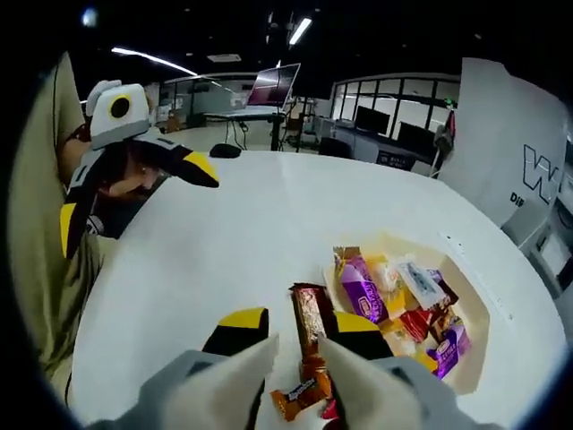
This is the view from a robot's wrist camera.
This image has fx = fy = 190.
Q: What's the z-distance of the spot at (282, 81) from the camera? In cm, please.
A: ~64.7 cm
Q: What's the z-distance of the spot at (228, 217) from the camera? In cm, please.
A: ~26.3 cm
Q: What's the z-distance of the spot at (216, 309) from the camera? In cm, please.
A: ~14.6 cm
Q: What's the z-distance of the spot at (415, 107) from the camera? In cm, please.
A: ~270.0 cm
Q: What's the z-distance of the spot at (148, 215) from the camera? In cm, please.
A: ~23.8 cm
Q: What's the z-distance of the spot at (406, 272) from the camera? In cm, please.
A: ~18.2 cm
